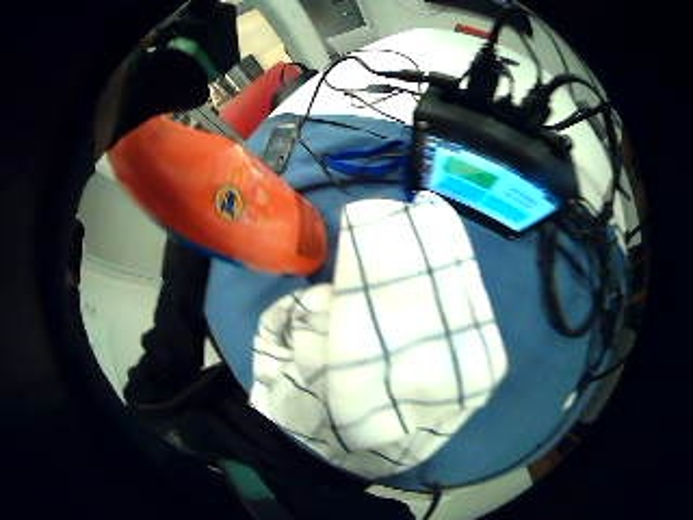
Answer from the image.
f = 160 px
- If I'm looking through this camera, how far away is the point at (330, 341)? Give it in centimetres. Round it. Use a full sentence.
- The range from the camera to the point at (330, 341) is 11 cm.
- How far into the scene is the point at (356, 345), counting from the camera? Give it in centimetres. Round it. Use a full sentence.
- The point at (356, 345) appears at a camera distance of 11 cm.
- How much more remote from the camera is the point at (334, 215) than the point at (419, 356)? Give it in centimetres. Round it. Use a full sentence.
- The front-to-back separation from the point at (419, 356) back to the point at (334, 215) is 9 cm.
- please estimate depth for the point at (419, 224)
Give it in centimetres. Round it. Use a full sentence.
- The image puts the point at (419, 224) at a depth of 13 cm.
